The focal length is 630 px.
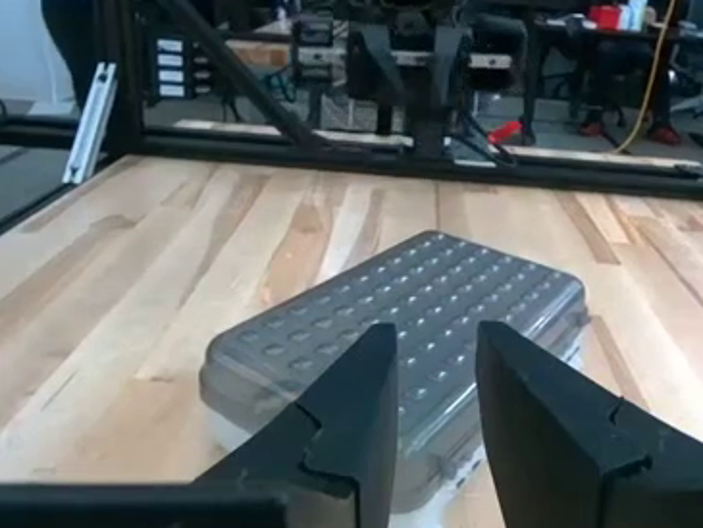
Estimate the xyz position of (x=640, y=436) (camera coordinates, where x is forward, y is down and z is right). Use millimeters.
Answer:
(66, 19, 31)

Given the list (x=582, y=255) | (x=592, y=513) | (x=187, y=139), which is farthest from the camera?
(x=187, y=139)

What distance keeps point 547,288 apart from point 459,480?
0.14 metres

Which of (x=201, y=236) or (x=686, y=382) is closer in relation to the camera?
(x=686, y=382)

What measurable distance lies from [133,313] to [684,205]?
1.985 ft

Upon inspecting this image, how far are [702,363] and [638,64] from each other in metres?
3.41

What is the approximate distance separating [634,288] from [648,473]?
497mm

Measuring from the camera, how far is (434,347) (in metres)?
0.32

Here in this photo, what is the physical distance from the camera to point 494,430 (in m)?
0.09

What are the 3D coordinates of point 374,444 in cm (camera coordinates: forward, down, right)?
(6.9, 2.0, 0.3)

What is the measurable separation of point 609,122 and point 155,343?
361.7 centimetres

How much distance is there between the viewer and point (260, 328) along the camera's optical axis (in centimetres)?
32.5

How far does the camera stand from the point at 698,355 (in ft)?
1.37

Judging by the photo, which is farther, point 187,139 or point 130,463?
point 187,139

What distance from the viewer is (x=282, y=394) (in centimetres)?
28.1

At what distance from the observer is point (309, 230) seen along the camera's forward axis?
1.978 ft

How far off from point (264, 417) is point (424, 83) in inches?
12.57

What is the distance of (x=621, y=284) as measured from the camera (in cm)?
51.2

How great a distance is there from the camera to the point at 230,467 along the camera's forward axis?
2.44 inches

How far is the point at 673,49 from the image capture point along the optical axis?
10.664 ft

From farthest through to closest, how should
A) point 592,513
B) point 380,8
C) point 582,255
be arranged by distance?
point 582,255 > point 380,8 > point 592,513

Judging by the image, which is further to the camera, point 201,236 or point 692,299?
point 201,236

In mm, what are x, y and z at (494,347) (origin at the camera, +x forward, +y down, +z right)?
(95, 13, 22)
